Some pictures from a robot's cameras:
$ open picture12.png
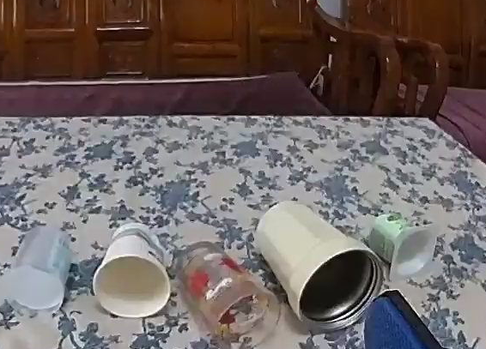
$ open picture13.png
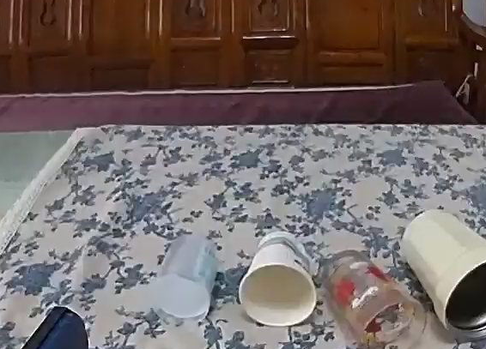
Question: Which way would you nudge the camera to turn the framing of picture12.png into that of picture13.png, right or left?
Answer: Left

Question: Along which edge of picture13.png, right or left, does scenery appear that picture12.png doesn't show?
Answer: Left

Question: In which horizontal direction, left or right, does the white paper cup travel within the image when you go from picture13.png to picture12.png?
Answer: Left

